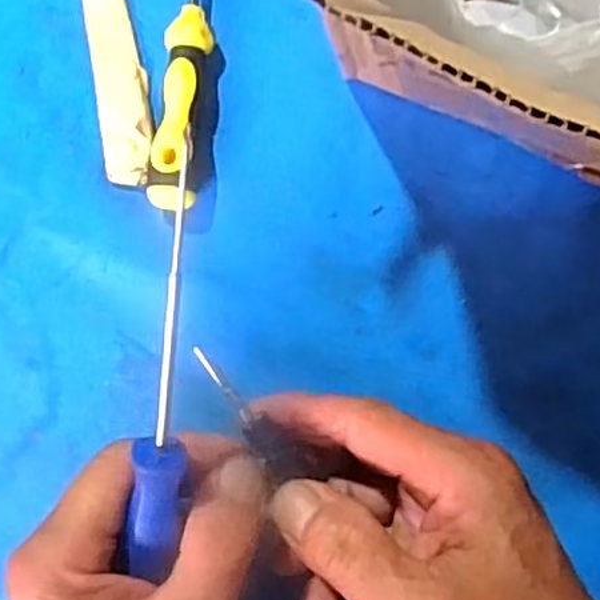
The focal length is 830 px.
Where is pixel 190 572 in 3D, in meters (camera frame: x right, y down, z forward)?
(-0.035, 0.088, 0.260)

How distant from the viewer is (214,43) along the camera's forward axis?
0.36 meters

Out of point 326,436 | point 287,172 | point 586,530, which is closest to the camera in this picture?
point 326,436

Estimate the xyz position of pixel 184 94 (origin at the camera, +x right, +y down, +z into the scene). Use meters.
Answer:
(-0.048, -0.085, 0.346)

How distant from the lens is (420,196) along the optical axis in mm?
348

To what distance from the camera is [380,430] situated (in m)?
0.28

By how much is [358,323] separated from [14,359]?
0.15m

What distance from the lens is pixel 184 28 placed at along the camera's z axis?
1.164 feet

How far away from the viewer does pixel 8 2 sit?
380mm

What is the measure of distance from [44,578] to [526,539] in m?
0.15

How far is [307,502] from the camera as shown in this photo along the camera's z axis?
0.896 ft

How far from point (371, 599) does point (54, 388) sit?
0.574 feet

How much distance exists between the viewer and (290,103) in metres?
0.36

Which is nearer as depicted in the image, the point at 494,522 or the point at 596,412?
the point at 494,522

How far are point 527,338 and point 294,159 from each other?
0.12m

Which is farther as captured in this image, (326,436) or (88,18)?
(88,18)

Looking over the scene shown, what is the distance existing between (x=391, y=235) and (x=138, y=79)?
0.13m

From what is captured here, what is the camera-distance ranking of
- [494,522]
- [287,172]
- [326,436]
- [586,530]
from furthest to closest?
[287,172] → [586,530] → [326,436] → [494,522]

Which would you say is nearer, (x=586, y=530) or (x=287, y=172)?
(x=586, y=530)

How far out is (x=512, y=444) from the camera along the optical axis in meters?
0.33

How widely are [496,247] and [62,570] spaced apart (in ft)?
0.68

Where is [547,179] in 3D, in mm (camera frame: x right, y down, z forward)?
(99, -48, 344)

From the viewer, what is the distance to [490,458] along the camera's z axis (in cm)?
26.5
